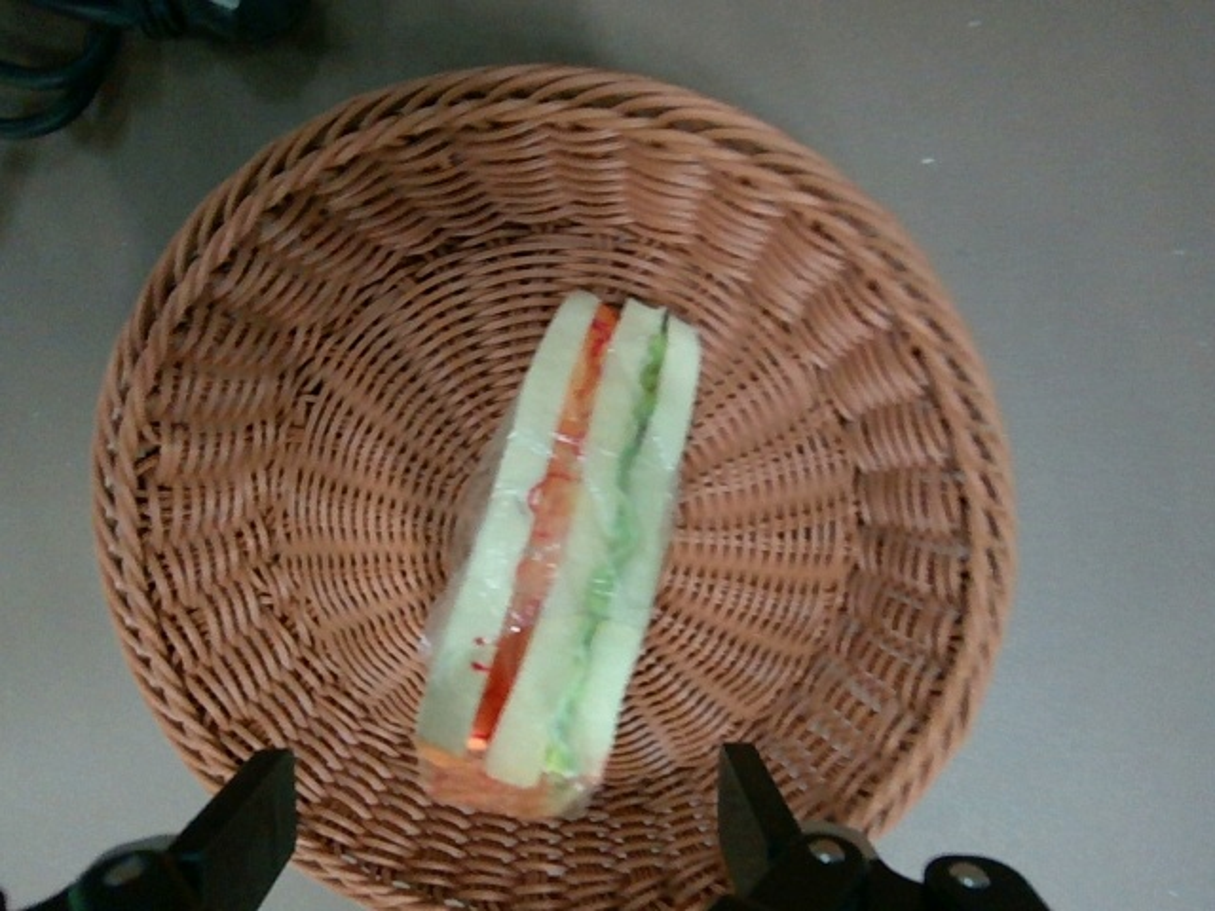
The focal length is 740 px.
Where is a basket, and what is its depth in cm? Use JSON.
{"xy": [249, 477], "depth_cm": 25.4}
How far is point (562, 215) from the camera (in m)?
0.24
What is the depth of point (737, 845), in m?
0.13
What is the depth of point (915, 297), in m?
0.22
